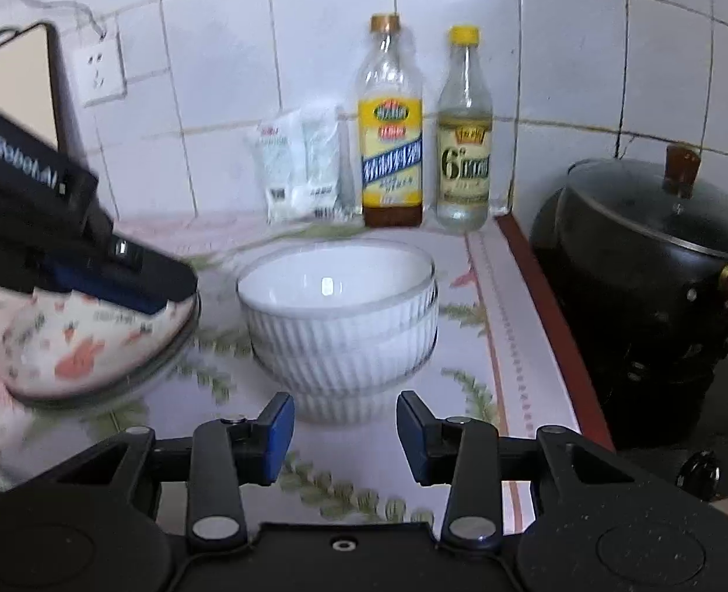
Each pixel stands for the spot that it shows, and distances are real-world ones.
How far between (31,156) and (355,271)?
0.690 ft

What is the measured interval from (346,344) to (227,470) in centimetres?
14.5

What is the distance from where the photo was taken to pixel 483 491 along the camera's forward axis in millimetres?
66

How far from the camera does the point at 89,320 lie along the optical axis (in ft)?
1.249

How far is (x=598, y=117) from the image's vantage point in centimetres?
49.1

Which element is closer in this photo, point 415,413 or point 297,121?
point 415,413

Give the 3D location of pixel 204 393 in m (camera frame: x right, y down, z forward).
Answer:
(-0.124, 0.076, 0.316)

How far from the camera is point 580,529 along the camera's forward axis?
0.172ft

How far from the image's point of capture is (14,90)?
474mm

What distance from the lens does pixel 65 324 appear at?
1.212 ft

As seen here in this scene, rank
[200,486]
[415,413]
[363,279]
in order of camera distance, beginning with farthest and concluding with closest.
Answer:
1. [363,279]
2. [415,413]
3. [200,486]

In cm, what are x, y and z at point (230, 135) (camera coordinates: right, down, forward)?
(-18.4, -22.5, 55.4)

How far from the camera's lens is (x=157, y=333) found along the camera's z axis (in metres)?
0.350

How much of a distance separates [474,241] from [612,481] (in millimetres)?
460

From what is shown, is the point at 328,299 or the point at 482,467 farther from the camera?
the point at 328,299

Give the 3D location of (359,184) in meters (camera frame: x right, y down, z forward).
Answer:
(-0.005, -0.147, 0.562)

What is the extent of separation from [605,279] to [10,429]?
550 mm

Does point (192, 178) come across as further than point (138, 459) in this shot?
Yes

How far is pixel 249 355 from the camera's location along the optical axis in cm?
35.2

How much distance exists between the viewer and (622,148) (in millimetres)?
505

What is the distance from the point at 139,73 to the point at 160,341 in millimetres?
436

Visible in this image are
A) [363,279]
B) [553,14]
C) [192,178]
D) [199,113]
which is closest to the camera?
[363,279]

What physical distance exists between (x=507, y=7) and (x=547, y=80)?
108 mm
